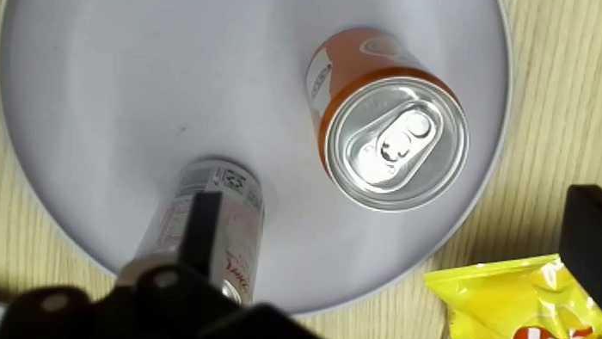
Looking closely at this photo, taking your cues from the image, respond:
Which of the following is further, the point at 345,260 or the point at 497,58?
the point at 345,260

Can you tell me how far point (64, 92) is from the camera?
1.079 ft

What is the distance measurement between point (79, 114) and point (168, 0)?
0.078 meters

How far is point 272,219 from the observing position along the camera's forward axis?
0.357 meters

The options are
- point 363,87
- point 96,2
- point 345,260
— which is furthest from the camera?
point 345,260

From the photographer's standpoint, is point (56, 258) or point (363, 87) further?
point (56, 258)

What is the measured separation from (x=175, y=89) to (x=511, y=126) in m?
0.180

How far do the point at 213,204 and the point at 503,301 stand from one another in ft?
0.761

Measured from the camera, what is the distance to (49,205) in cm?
34.8

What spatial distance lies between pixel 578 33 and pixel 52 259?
31.8 cm

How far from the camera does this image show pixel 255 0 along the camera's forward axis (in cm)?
31.4

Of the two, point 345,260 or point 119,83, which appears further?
point 345,260

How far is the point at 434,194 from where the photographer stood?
24.5 cm

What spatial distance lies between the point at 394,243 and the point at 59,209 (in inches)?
7.45

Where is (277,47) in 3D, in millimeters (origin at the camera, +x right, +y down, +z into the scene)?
(-12, -63, 322)

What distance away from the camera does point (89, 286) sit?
1.250ft

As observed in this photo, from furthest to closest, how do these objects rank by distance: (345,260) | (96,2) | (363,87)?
(345,260) → (96,2) → (363,87)

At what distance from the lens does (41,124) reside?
33.2cm

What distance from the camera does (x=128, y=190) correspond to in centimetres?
34.8

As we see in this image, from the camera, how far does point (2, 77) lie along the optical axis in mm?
320

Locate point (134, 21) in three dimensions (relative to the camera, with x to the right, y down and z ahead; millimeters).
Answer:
(-86, -76, 318)

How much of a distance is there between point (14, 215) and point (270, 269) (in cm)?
15.3

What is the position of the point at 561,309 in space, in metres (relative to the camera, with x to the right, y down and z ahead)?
(0.134, 0.072, 0.335)
